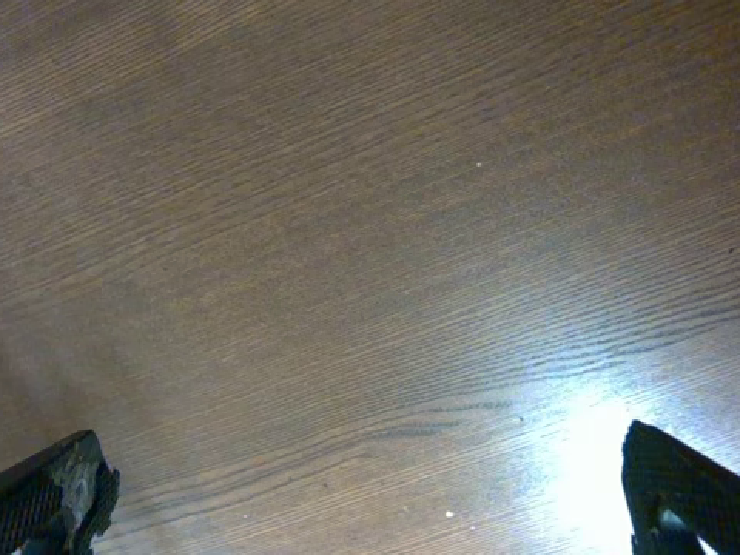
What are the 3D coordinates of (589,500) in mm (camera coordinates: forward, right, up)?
(334, 144, -146)

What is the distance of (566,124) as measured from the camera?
0.962 ft

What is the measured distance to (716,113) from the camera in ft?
0.964

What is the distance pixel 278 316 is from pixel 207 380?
6.3 centimetres

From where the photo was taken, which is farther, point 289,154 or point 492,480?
point 492,480

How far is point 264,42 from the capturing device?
0.283 meters

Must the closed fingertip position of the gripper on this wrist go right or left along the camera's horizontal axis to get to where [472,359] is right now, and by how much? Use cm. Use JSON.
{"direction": "right", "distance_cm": 6.9}

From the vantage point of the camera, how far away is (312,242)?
30.2 cm

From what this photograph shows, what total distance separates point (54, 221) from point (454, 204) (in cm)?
24.5

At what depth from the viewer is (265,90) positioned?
0.942 ft

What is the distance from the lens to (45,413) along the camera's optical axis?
0.319 meters

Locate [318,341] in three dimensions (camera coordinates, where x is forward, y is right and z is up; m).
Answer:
(0.313, -0.033, -0.040)

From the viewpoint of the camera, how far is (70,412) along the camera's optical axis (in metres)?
0.319

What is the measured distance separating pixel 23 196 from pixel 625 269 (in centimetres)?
36.9

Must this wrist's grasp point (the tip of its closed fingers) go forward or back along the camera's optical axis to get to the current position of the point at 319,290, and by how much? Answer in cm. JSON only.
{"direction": "forward", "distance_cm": 21.3}

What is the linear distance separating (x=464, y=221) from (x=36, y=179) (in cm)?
26.2

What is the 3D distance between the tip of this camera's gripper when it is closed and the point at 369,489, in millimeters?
259

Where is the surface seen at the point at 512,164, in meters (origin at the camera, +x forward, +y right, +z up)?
(0.297, 0.083, 0.066)

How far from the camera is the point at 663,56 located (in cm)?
28.8

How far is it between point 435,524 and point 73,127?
341 mm

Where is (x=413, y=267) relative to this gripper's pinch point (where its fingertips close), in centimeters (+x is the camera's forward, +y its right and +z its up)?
(21.1, 3.1, 4.1)

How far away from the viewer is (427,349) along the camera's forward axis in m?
0.315

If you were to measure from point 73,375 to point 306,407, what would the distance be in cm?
15.3

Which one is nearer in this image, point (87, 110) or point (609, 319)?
point (87, 110)
